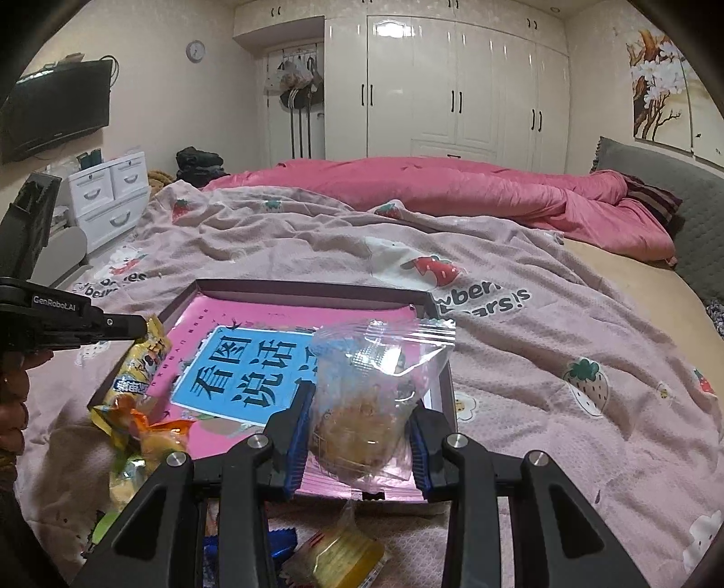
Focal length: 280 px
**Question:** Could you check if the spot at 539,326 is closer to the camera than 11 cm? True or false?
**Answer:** false

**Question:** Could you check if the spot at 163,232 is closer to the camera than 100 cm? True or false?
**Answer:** true

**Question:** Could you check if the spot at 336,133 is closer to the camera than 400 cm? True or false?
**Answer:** true

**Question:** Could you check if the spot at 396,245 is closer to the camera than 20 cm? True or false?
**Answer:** false

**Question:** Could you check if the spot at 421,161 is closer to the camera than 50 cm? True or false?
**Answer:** false

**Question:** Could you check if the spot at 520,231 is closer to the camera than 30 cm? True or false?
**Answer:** false

